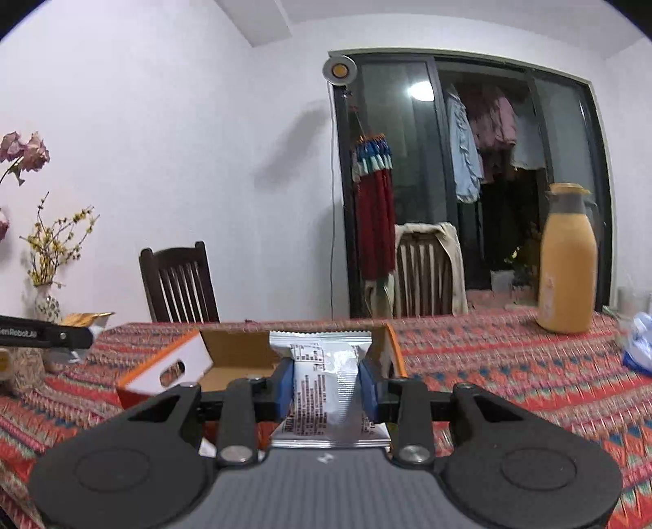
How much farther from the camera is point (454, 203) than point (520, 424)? 1858 mm
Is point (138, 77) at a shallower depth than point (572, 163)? yes
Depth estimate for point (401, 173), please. 1972 mm
